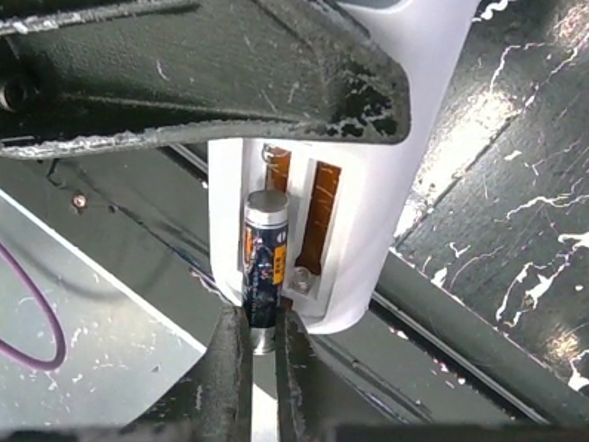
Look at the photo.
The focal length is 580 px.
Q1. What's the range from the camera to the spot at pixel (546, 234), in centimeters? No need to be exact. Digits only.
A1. 32

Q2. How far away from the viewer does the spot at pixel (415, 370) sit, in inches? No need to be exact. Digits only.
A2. 15

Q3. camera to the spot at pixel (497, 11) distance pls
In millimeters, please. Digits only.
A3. 288

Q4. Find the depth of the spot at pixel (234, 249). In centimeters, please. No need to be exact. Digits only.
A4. 14

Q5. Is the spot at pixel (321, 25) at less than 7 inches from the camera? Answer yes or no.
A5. yes

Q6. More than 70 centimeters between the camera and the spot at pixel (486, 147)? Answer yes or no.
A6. no

